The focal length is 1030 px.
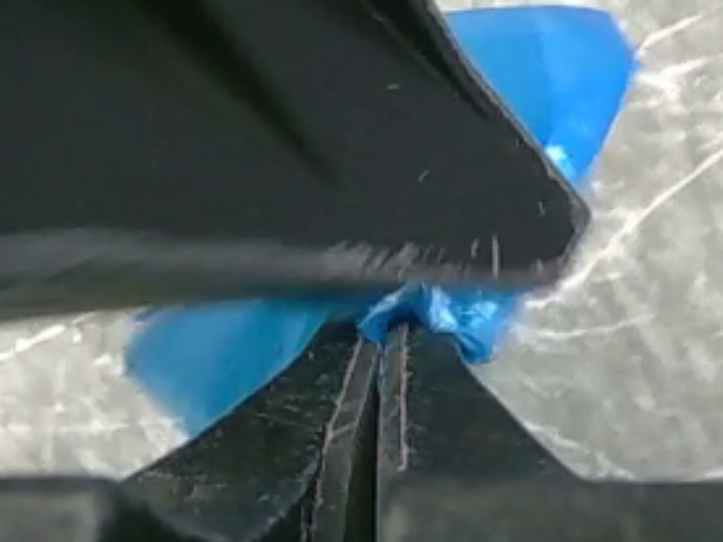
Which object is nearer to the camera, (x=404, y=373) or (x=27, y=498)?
(x=27, y=498)

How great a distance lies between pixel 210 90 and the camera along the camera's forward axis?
0.333 feet

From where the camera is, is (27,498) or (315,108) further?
(315,108)

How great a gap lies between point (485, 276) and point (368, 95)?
0.025 m

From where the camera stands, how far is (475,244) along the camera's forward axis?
0.386 feet

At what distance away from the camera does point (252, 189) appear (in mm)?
101

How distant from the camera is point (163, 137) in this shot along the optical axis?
9.7 cm

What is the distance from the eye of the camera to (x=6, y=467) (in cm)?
47.4

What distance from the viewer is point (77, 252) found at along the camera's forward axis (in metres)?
0.089

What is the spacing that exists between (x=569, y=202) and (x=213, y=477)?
66 millimetres

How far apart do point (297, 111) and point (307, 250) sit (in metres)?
0.014

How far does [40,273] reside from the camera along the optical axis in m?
0.086

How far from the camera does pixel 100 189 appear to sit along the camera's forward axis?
0.092m

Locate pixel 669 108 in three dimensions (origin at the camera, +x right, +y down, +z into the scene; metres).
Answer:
(0.158, -0.083, 0.516)

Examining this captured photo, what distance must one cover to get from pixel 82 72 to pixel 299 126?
0.073ft

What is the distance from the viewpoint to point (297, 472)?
8.2 cm

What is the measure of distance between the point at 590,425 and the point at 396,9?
40.0cm

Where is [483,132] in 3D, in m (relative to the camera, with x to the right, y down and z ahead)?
(0.015, -0.017, 0.122)

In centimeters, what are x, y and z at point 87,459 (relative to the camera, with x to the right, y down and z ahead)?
(-12.1, 8.3, 47.5)

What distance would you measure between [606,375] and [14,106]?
1.416 feet

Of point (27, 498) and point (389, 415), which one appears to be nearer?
point (27, 498)
